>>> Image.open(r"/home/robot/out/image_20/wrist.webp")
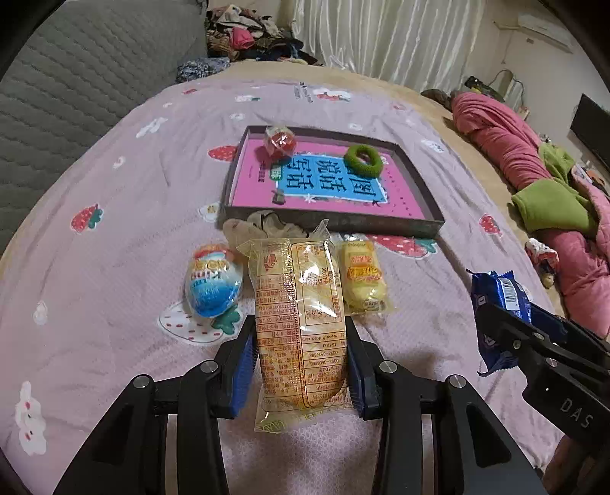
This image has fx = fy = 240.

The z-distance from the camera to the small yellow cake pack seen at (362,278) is 21.9 cm.
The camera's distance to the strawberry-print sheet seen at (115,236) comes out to 23.3 cm.
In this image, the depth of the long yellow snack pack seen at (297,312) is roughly 10.0 cm.
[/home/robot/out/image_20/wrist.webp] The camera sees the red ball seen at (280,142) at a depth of 33.0 cm.
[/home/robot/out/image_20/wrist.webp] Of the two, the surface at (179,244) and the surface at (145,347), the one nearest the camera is the surface at (145,347).
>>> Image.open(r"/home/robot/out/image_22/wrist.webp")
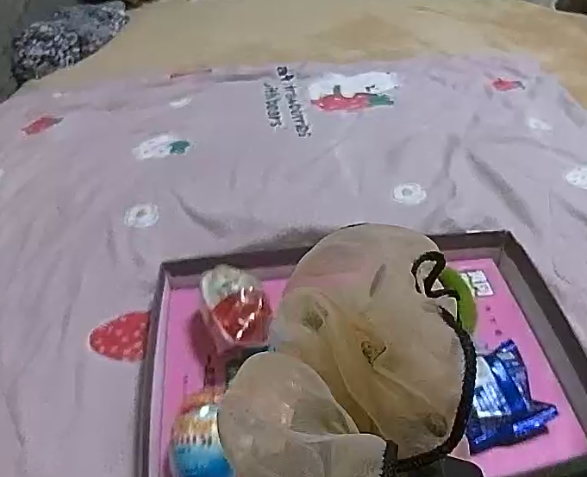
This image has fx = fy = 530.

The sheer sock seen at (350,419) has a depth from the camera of 9.2 cm.
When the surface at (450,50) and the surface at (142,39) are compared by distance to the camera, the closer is the surface at (450,50).
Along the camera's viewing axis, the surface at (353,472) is 7.0 cm out.
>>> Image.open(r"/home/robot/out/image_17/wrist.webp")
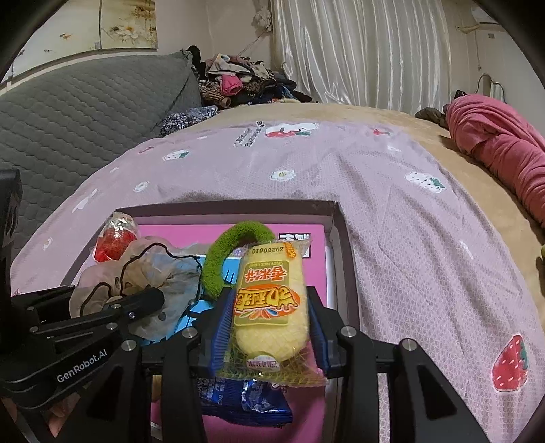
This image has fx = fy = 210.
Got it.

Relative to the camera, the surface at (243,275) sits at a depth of 11.5 cm.
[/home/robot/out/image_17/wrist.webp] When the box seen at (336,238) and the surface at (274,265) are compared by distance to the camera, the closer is the surface at (274,265).
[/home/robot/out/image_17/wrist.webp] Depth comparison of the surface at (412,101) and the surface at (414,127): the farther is the surface at (412,101).
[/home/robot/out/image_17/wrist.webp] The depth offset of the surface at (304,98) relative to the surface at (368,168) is 127.9 cm.
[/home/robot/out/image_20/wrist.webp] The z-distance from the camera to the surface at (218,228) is 27.0 cm.
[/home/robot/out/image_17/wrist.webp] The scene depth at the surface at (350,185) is 25.8 cm.
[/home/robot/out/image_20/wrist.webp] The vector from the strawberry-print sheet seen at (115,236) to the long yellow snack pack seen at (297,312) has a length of 28.0 cm.
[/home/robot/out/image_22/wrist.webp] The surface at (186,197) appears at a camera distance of 54.5 cm.
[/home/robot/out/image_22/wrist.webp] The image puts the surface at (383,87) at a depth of 78.4 cm.
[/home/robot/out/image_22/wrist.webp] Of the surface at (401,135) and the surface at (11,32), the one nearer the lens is the surface at (401,135).
